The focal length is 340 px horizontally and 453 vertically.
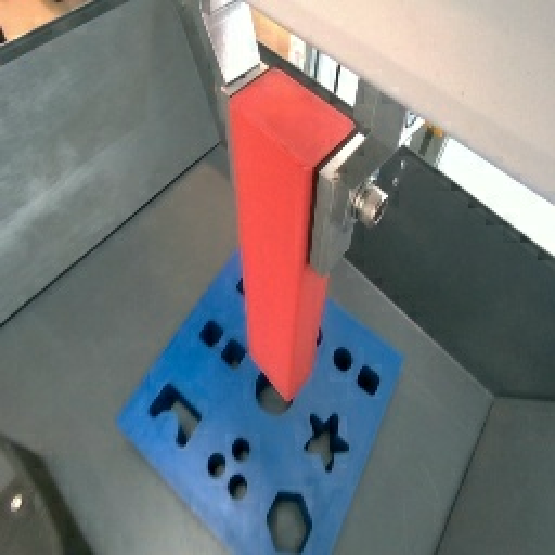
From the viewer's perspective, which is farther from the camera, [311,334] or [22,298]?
[22,298]

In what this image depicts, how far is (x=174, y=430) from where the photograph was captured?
34.6 cm

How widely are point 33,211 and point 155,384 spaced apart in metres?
0.26

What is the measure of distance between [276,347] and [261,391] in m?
0.23

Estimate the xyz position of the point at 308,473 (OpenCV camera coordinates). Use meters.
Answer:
(0.037, 0.146, 0.334)

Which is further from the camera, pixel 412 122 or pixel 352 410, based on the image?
pixel 352 410

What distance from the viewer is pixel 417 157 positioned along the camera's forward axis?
1.267ft

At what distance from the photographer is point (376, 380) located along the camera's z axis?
1.263ft

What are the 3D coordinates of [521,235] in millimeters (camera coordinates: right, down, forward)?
(258, -33, 345)

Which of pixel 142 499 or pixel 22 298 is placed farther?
pixel 22 298

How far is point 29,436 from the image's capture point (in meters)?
0.39

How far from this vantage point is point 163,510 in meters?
0.36

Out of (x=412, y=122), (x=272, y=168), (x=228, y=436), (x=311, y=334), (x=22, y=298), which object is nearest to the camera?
(x=412, y=122)

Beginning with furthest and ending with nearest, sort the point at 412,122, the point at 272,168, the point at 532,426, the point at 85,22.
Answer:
the point at 85,22, the point at 532,426, the point at 272,168, the point at 412,122

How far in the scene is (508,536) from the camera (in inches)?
12.65

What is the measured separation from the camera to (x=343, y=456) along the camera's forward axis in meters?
0.34

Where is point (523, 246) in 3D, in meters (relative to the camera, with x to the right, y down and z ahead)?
(0.257, -0.024, 0.342)

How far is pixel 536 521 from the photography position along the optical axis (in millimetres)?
317

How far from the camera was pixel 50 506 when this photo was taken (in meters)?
0.32

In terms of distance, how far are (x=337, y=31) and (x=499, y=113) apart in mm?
37

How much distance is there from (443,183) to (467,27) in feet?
1.18

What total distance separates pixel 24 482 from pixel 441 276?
47.6 cm

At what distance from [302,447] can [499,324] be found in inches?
9.96
